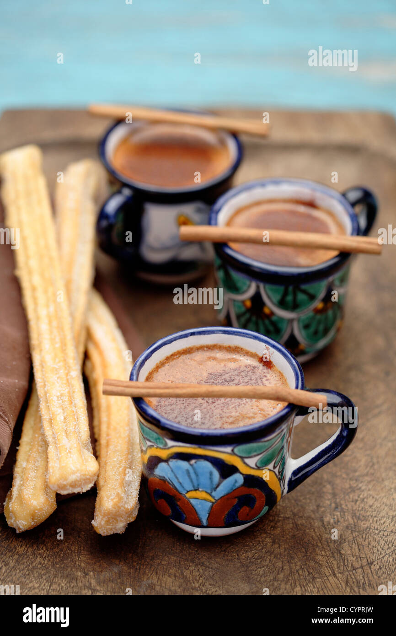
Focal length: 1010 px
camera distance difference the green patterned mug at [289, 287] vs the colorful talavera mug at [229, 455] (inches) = 3.6
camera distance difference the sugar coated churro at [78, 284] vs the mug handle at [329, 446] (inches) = 4.3
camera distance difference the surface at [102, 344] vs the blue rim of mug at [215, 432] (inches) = 4.9
